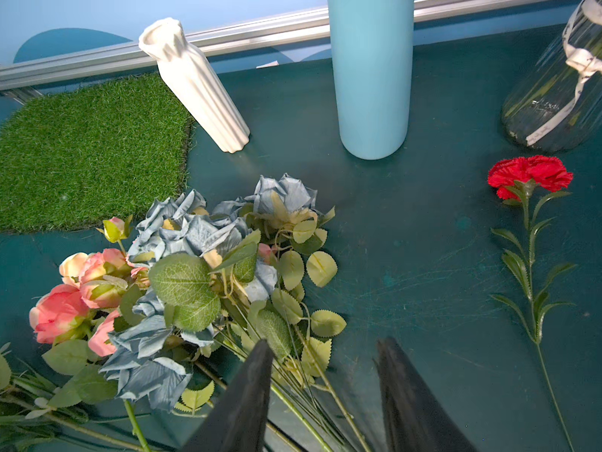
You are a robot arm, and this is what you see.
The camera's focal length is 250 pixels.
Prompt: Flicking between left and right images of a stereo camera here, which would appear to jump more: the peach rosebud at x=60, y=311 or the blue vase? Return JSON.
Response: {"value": "the blue vase"}

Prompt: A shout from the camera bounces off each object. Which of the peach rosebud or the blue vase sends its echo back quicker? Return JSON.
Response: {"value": "the blue vase"}

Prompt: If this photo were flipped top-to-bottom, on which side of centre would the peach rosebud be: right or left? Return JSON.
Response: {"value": "left"}

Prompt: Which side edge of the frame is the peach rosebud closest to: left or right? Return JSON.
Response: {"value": "left"}

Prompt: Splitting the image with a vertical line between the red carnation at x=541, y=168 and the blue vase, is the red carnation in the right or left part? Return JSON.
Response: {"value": "right"}

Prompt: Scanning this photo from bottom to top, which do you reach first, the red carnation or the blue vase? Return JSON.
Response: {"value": "the red carnation"}

